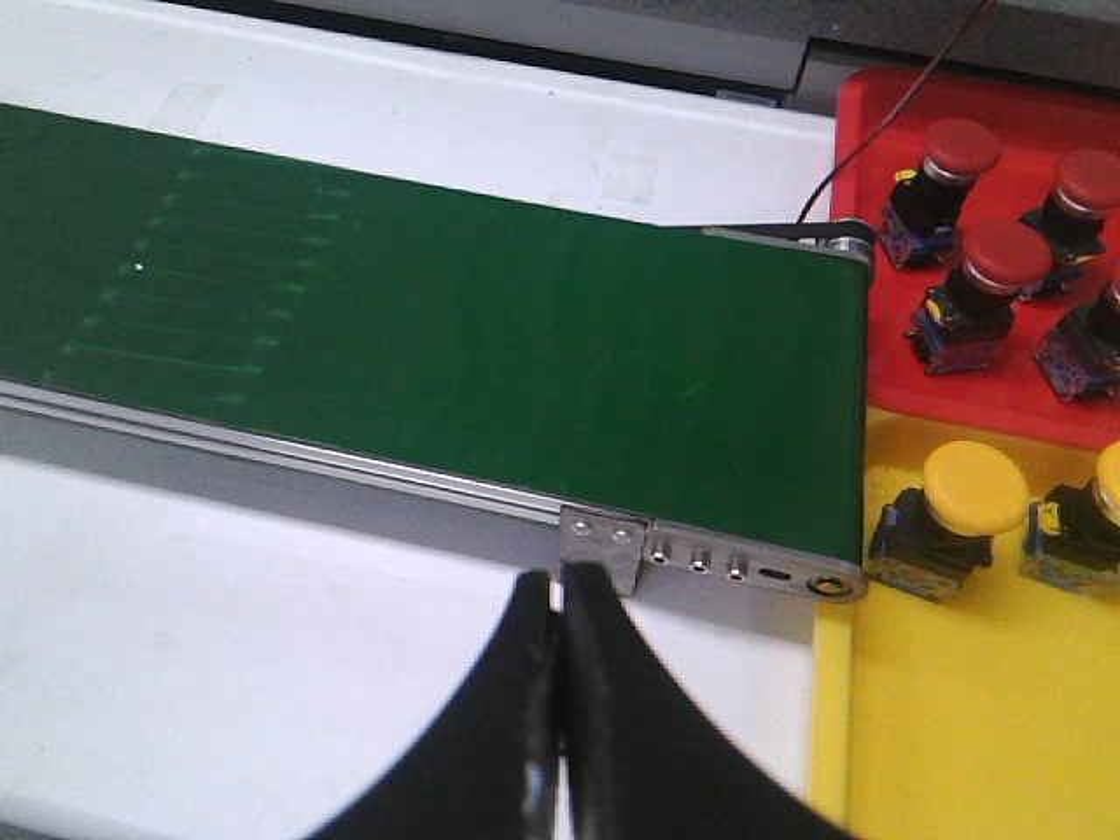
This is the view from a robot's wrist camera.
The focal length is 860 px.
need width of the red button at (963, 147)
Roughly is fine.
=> 4 cm
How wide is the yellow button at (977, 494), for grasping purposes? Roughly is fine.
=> 4 cm
